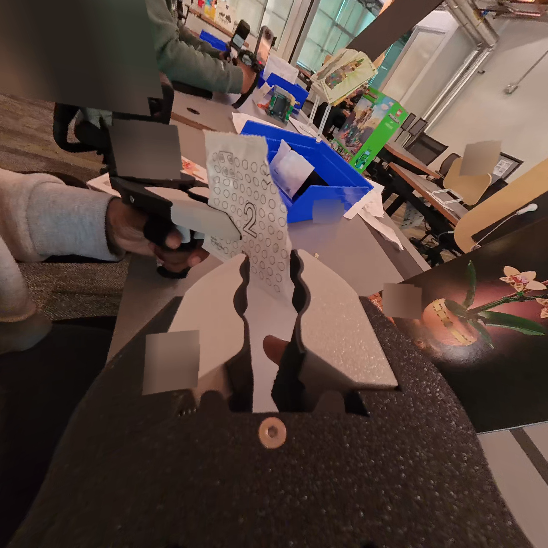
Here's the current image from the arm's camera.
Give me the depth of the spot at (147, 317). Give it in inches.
9.3 in
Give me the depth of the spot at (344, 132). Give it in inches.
38.7 in
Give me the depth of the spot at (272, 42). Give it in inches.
31.4 in
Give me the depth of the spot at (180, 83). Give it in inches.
27.5 in
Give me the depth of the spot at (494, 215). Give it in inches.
14.9 in
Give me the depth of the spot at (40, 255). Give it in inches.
9.8 in
